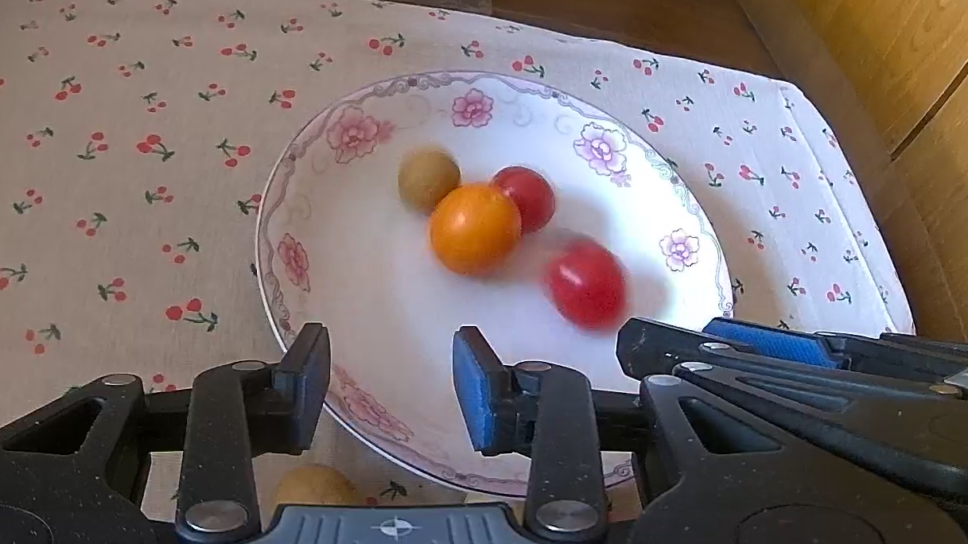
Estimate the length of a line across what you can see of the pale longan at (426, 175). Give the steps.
Physical size ≈ 2.7 cm
Edges: (402, 199), (449, 153)
Apparent size = sqrt((449 - 402)^2 + (199 - 153)^2) = 66 px
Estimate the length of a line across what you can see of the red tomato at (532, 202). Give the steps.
Physical size ≈ 2.8 cm
Edges: (509, 167), (546, 223)
Apparent size = sqrt((546 - 509)^2 + (223 - 167)^2) = 67 px
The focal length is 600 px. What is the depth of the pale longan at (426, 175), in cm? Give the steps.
Distance = focal length * physical size / apparent size = 600 * 2.7 / 66 = 24.5 cm
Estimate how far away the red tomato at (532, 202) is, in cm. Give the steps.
Distance = focal length * physical size / apparent size = 600 * 2.8 / 67 = 25.1 cm
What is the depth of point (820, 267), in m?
0.27
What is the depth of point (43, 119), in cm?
25.3
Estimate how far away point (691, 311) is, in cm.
21.8
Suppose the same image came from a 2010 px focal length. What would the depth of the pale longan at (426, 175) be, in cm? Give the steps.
Distance = focal length * physical size / apparent size = 2010 * 2.7 / 66 = 82.2 cm
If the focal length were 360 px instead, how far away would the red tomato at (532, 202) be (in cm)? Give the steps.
Distance = focal length * physical size / apparent size = 360 * 2.8 / 67 = 15.0 cm
